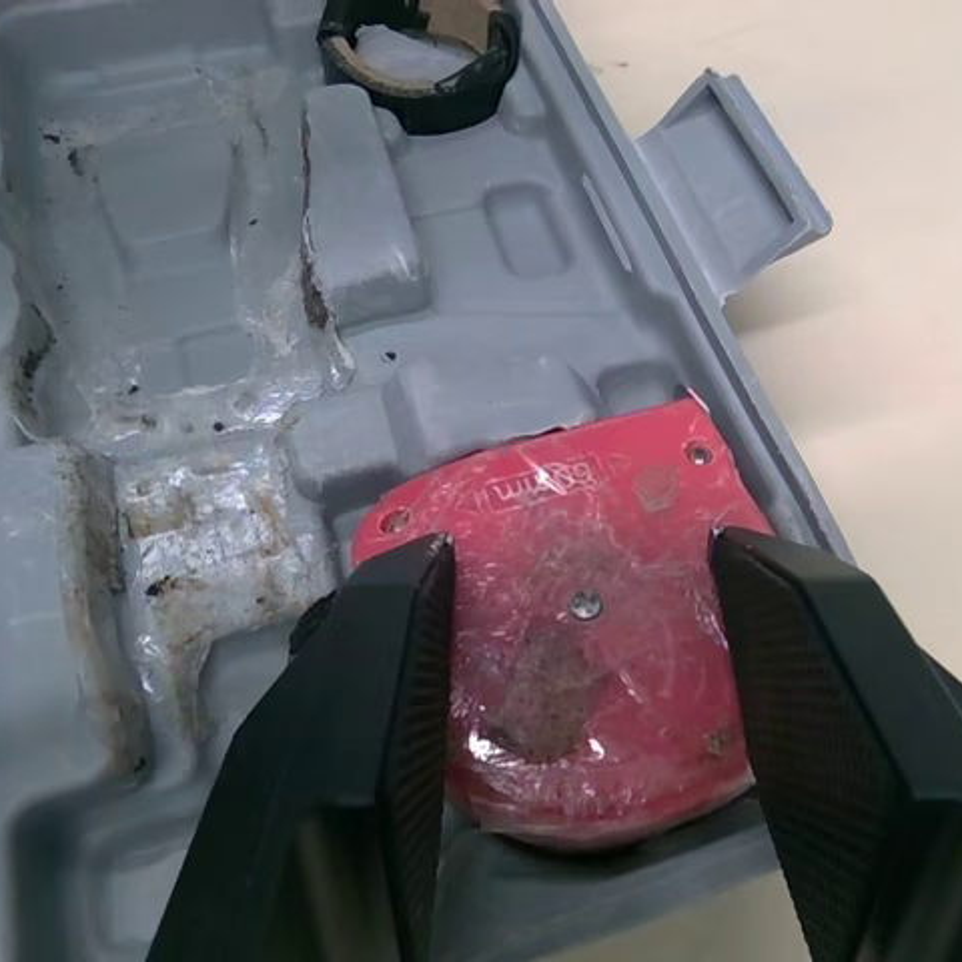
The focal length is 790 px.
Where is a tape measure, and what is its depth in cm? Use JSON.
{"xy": [554, 544], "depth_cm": 10.3}
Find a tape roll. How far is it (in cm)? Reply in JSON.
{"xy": [437, 105], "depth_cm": 16.3}
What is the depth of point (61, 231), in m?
0.16
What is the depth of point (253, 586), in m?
0.12
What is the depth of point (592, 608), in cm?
9.9
